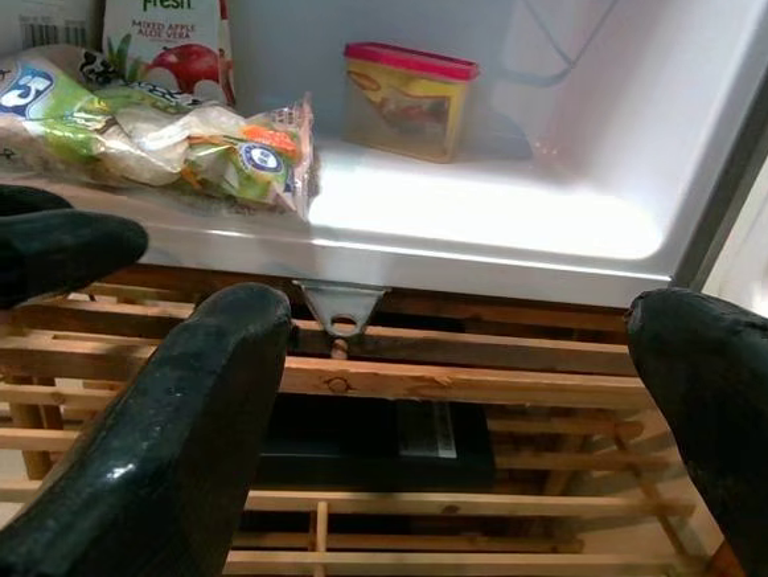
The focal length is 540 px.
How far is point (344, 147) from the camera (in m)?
0.40
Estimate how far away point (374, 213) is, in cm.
28.5
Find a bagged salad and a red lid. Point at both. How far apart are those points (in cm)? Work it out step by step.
Bagged salad: at (81, 123), depth ≈ 24.5 cm
Red lid: at (377, 53), depth ≈ 37.6 cm
Offset across the image ≈ 14.9 cm
Depth offset = 37.6 − 24.5 = 13.1 cm
Distance = √(offset across the image² + depth offset²) = √(14.9² + 13.1²) = 19.8 cm
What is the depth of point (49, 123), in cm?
24.2
